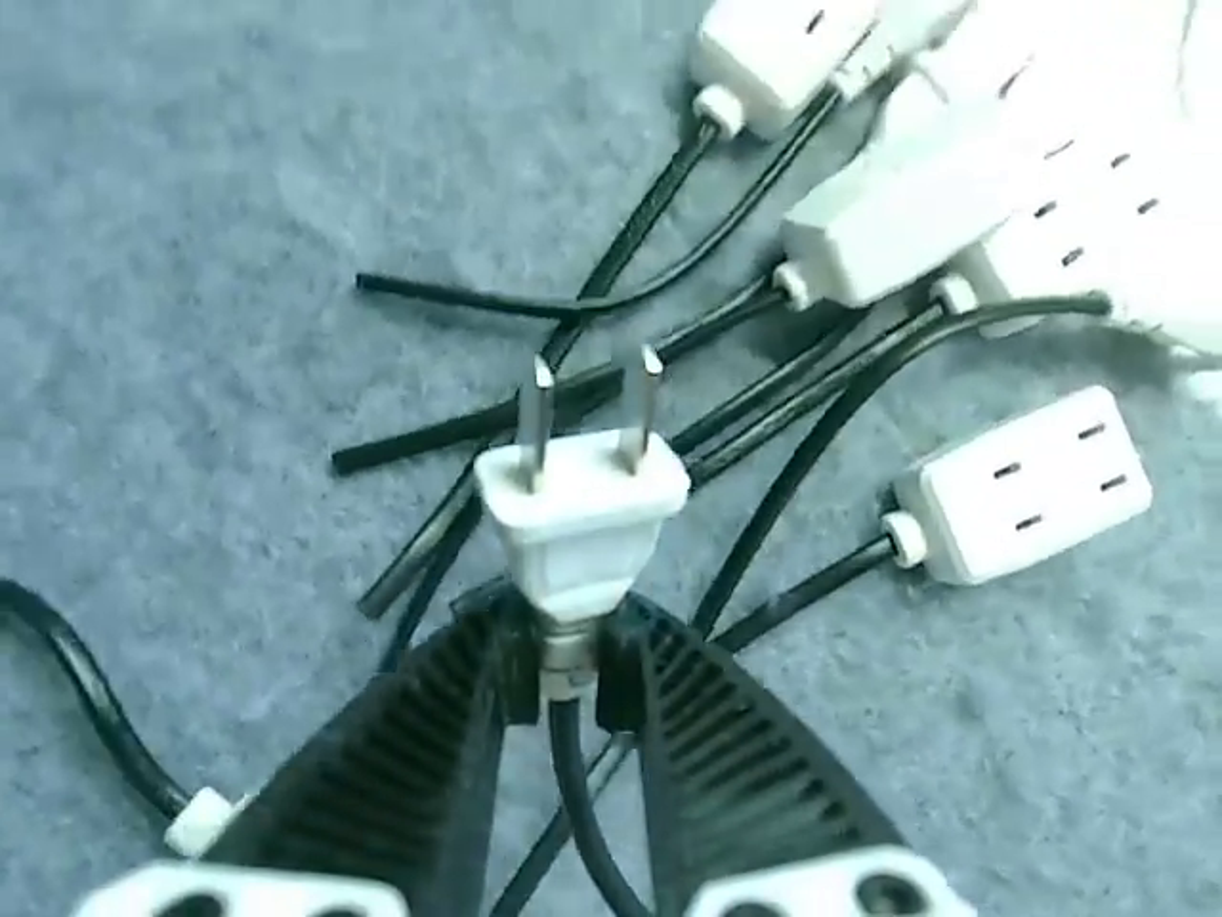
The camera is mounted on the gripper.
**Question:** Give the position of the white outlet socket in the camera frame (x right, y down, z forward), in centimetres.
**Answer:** (8.3, 0.6, 18.4)

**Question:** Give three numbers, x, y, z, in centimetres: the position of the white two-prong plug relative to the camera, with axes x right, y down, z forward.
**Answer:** (-0.7, 0.5, 10.6)

